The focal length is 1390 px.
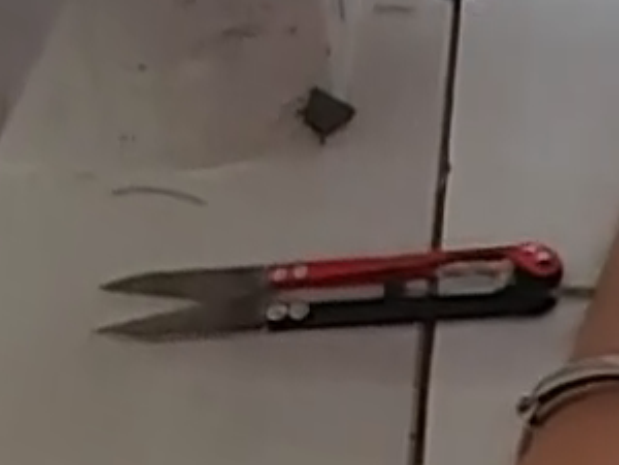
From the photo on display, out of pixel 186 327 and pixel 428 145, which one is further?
pixel 428 145

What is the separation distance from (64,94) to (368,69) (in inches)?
3.35

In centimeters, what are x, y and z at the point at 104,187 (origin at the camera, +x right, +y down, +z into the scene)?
(-5.2, -1.2, 35.4)

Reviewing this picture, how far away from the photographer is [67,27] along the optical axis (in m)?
0.332

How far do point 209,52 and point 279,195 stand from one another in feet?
0.153

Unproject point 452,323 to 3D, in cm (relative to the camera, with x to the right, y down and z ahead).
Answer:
(3.3, 2.1, 32.0)

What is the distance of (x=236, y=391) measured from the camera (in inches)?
12.48

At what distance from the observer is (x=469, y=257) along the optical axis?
32.5 centimetres

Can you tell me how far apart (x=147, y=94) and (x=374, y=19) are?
8.6cm

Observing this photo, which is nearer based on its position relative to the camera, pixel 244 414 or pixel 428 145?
pixel 244 414

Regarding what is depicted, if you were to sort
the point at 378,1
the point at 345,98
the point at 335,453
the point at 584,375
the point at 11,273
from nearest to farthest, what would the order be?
1. the point at 584,375
2. the point at 335,453
3. the point at 11,273
4. the point at 345,98
5. the point at 378,1

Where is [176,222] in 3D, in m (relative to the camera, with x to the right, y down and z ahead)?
(-0.034, -0.003, 0.359)

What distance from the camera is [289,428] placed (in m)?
0.310

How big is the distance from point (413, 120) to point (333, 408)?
99 millimetres

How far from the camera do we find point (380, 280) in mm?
329

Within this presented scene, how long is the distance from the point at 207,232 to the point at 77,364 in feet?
0.182

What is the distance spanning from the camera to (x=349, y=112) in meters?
0.370

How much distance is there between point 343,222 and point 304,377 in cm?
6.7

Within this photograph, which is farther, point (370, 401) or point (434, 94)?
point (434, 94)

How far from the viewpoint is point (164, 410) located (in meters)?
0.317

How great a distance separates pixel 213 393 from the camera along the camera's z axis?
1.042 ft

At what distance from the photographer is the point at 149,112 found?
1.146 ft

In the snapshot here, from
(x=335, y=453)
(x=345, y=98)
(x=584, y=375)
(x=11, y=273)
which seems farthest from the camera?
(x=345, y=98)
